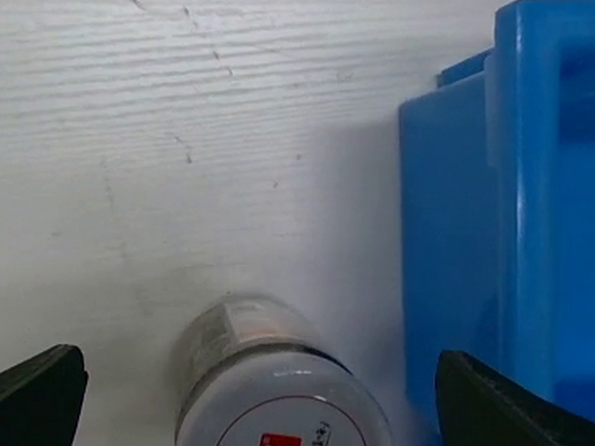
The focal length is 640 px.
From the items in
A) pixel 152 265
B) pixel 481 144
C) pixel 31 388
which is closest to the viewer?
pixel 31 388

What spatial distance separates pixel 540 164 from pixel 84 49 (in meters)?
0.166

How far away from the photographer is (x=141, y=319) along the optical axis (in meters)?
0.248

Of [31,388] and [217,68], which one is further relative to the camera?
[217,68]

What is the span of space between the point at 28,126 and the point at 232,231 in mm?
85

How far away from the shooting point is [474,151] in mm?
184

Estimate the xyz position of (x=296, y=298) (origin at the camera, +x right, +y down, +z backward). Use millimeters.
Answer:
(0, 31, -260)

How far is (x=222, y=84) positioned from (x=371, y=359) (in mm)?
128

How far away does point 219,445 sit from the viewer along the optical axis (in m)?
0.160

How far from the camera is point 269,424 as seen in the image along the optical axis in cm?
16.2

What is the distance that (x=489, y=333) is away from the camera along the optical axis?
0.572ft

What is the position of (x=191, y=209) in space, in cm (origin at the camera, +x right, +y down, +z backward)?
(-4.1, -0.5, -24.9)

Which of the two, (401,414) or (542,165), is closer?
(542,165)

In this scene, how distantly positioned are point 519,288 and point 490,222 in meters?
0.023

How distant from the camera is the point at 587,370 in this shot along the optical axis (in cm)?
28.5

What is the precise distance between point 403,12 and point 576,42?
0.378 ft

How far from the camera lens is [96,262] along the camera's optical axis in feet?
0.797

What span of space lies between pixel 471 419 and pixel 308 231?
14.6 cm

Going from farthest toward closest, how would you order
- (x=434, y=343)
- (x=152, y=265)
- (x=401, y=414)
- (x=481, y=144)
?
(x=401, y=414)
(x=152, y=265)
(x=434, y=343)
(x=481, y=144)

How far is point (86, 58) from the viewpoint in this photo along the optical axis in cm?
23.7

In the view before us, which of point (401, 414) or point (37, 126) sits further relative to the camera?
point (401, 414)

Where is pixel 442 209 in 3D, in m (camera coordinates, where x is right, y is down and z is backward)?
(0.048, -0.004, -0.212)

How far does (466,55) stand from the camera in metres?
0.266
